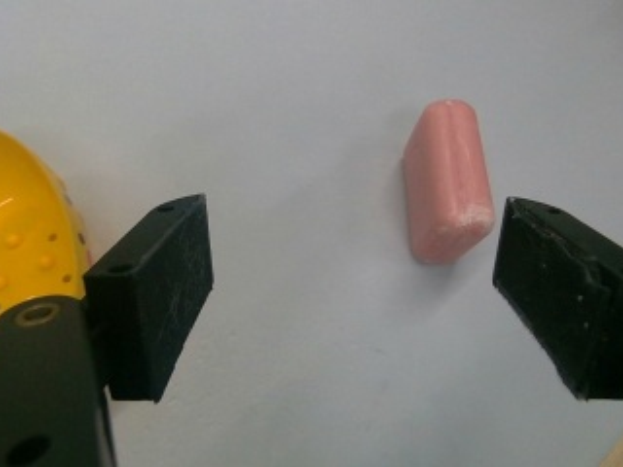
- is the spot at pixel <152, 141> closer than 60 cm to the camera
Answer yes or no.
- yes
- please estimate depth for the spot at pixel <411, 96>
(Unit: centimetres) A rough figure will do.
- about 29 cm
- Estimate how far from the lens the spot at pixel <604, 232> is. (Unit: centimetres) A rough figure will do.
- about 25 cm
- Can you tell how far the spot at pixel <544, 251> is from the camera? (Unit: centimetres) A rough figure will do.
- about 9 cm
- What distance is the spot at pixel <374, 211> from the camera at? (Unit: centimetres) A rough figure will do.
- about 25 cm
- What distance separates the spot at pixel <281, 94> from the camera? (Unit: centimetres) A rough figure will do.
- about 28 cm
